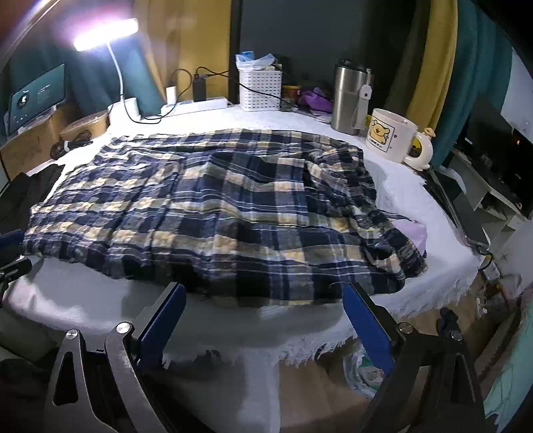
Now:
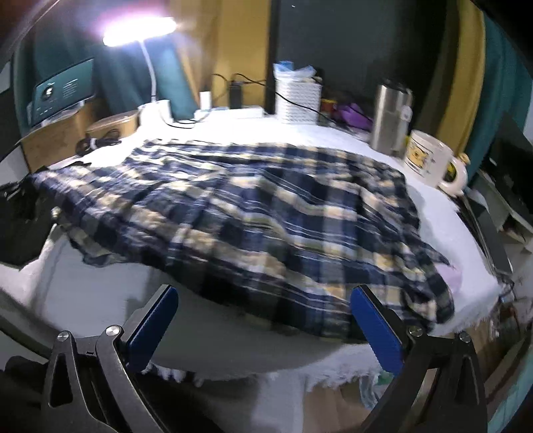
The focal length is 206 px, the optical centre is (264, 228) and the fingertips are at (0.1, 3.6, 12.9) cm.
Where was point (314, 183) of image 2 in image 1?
[261, 162]
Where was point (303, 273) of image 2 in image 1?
[261, 244]
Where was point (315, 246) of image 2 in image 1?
[269, 218]
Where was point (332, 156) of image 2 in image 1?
[287, 137]
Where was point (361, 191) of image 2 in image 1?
[307, 164]
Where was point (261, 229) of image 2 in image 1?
[213, 213]
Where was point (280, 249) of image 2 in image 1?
[233, 227]
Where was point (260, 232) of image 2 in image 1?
[213, 217]
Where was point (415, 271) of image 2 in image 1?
[369, 230]
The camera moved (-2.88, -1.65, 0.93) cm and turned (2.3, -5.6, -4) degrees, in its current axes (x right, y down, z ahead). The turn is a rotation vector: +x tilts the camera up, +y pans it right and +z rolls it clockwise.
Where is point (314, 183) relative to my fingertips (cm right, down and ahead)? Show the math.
Same point in image 1: (261, 162)
Lens distortion: too large to triangulate
Depth by eye ≈ 19.8 cm
Right of the camera ≈ 5.1 cm
Down from the camera ≈ -4.5 cm
From the fingertips = (right, down, depth) − fingertips = (5.1, -4.5, 19.8) − (0.1, 3.6, 12.9) = (5.0, -8.1, 6.9) cm
If I closed now, would that point be between the fingertips? no
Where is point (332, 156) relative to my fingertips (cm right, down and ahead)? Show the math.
Same point in image 1: (287, 137)
Lens distortion: too large to triangulate
Depth by eye ≈ 29.7 cm
Right of the camera ≈ 10.7 cm
Down from the camera ≈ -11.3 cm
From the fingertips = (right, down, depth) − fingertips = (10.7, -11.3, 29.7) − (0.1, 3.6, 12.9) = (10.6, -14.9, 16.8) cm
If I closed now, would that point be between the fingertips? no
